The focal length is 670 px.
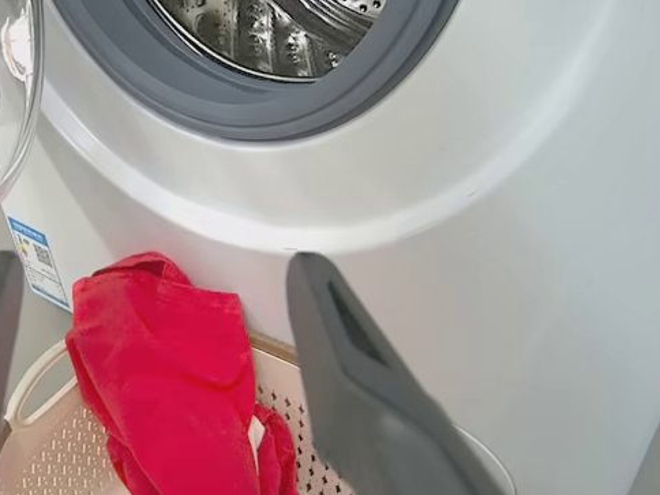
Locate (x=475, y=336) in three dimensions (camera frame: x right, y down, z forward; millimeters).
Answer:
(79, 49, 435)

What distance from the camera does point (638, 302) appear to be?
373 mm

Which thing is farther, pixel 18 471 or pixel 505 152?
pixel 18 471

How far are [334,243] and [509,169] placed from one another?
126 millimetres

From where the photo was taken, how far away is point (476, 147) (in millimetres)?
376

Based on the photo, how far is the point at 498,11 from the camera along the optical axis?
0.335m

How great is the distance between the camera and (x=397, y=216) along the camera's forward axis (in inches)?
16.64

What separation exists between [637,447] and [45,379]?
0.376 meters

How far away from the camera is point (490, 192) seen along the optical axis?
373 mm

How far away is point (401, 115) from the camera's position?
39.2 centimetres

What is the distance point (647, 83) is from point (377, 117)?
135mm

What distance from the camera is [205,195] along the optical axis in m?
0.506

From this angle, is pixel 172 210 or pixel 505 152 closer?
pixel 505 152

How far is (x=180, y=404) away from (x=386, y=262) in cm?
18.2

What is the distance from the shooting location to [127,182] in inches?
20.68

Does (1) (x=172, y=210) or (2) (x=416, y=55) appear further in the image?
(1) (x=172, y=210)

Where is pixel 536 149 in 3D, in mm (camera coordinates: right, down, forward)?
(93, -47, 349)

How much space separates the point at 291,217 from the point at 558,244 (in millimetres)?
169

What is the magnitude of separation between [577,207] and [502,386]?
0.444 ft

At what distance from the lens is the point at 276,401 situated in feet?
1.790

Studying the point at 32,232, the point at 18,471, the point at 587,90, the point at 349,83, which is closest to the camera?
the point at 587,90

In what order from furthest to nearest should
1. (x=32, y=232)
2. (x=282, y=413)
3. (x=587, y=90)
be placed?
(x=32, y=232) > (x=282, y=413) > (x=587, y=90)

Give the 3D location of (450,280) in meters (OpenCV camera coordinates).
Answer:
(0.065, 0.017, 0.417)
